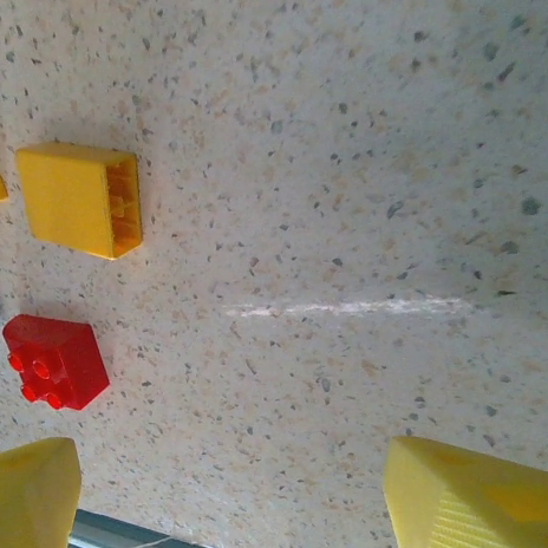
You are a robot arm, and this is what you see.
The red brick at pixel 57,360 would end up on which side, left or right, if the picture were turned through 360°?

left

If the photo is trimmed a little at a time from the bottom, which of the red brick at pixel 57,360 or the yellow hollow brick at pixel 80,199 gets cut off first?

the red brick

